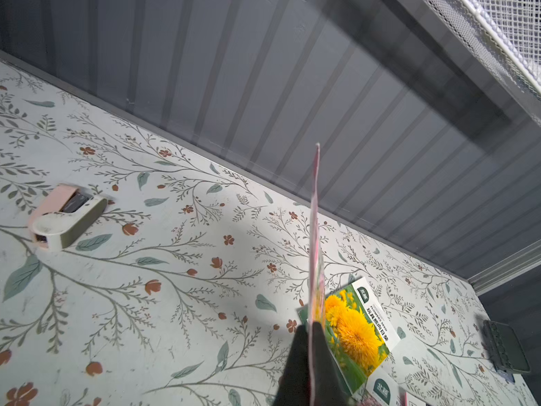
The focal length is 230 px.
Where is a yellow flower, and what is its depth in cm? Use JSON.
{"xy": [360, 342], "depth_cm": 35.0}
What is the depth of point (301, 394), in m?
0.062
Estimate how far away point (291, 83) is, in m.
0.368
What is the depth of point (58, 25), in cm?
32.0
